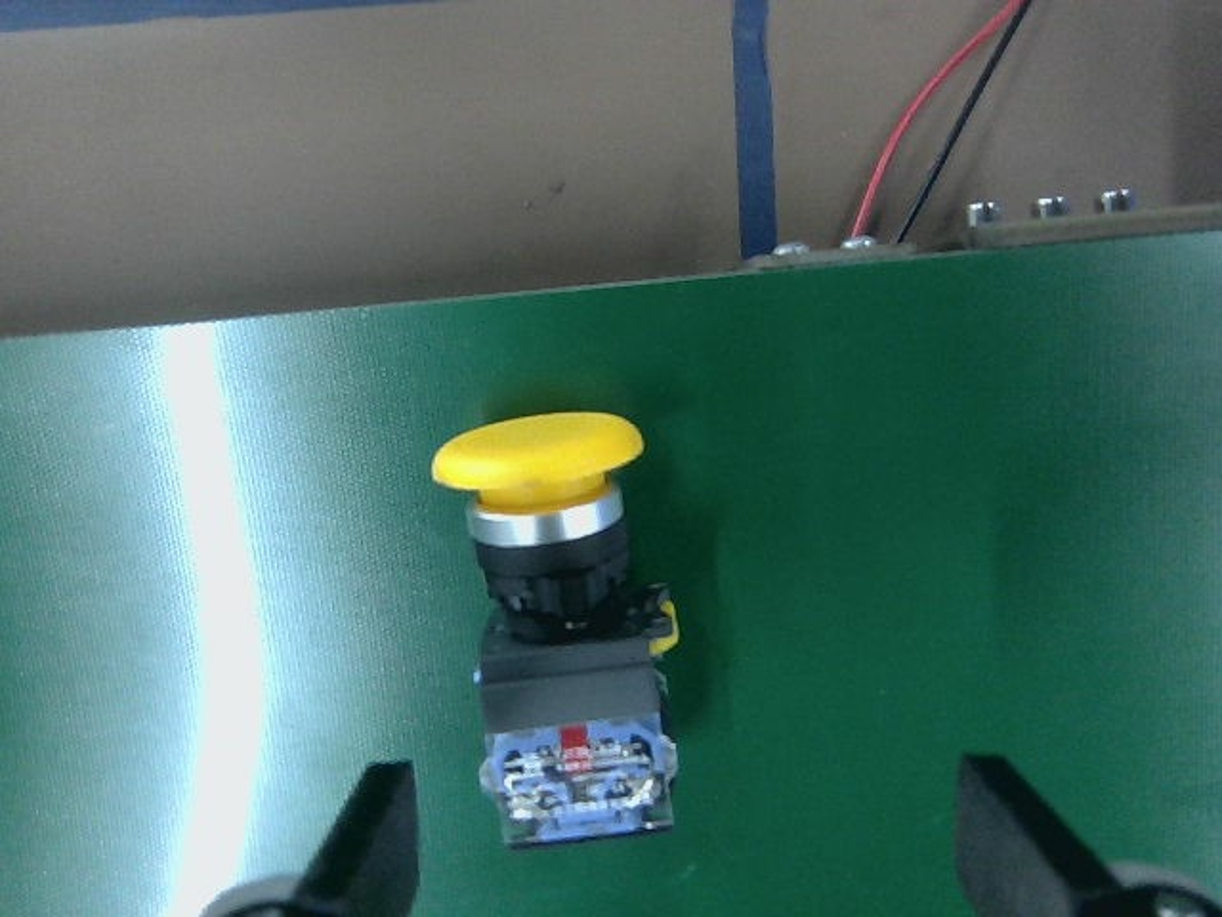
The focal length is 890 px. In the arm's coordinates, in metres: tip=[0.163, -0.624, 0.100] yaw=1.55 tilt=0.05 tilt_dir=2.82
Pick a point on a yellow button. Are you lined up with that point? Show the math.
Yellow button: at (556, 629)
Where the gripper would land: (677, 764)
Gap right in the image ≈ -0.022 m
Gap up in the image ≈ 0.026 m
Image right, in the arm's axes = (cos(yaw), sin(yaw)) = (cos(1.55), sin(1.55)) = (0.021, 1.000)
Image up, in the arm's axes = (-sin(yaw), cos(yaw)) = (-1.000, 0.021)
Move = gap right × image right + gap up × image up = -0.022 × (0.021, 1.000) + 0.026 × (-1.000, 0.021) = (-0.026, -0.021) m
Target = tip + move = (0.163, -0.624) + (-0.026, -0.021) = (0.137, -0.645) m
Length of the move = √((-0.026)² + (-0.021)²) = 0.033 m
Lined up (within 0.02 m)? 0.033 ≥ 0.02, so no
